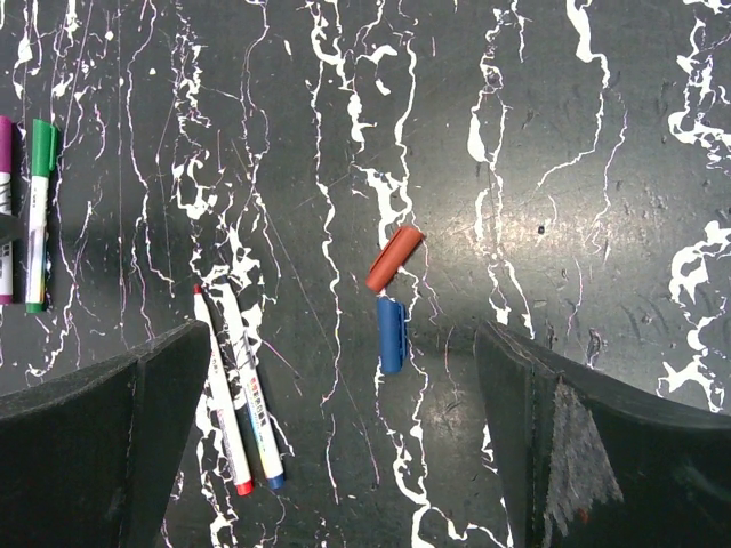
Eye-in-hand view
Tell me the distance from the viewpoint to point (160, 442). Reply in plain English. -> Around 0.109 m.
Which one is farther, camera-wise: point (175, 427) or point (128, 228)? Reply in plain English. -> Point (128, 228), I'd say.
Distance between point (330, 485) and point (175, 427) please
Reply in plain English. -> My estimate is 0.176 m.
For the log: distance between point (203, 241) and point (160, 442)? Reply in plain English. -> The distance is about 0.203 m.
